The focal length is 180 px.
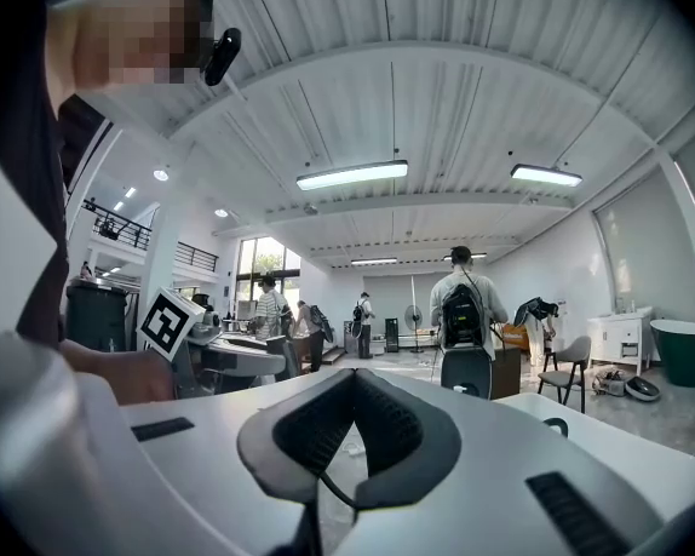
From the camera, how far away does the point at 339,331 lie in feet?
19.284

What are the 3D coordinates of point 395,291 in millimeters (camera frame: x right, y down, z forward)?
(1551, 432, 5809)

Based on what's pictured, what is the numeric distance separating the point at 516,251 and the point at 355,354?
5558 millimetres

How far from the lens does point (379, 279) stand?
5991 mm

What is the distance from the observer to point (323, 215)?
2.815 meters

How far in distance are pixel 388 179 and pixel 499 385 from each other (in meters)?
2.782

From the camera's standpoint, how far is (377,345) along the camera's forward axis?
5.360 meters

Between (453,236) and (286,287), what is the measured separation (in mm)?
5935

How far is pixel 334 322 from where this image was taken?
5.958 m

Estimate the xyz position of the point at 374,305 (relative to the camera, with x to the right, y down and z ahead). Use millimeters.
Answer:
(881, 904, 5849)

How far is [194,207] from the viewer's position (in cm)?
623.5

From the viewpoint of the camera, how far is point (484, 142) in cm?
147.8

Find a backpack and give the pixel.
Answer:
[463,317]

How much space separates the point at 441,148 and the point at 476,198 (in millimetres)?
1142

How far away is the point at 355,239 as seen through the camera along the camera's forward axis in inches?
169.05

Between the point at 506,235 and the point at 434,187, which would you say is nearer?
the point at 434,187

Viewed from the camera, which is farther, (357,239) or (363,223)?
(357,239)

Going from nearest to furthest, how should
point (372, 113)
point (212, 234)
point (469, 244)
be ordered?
point (372, 113)
point (469, 244)
point (212, 234)
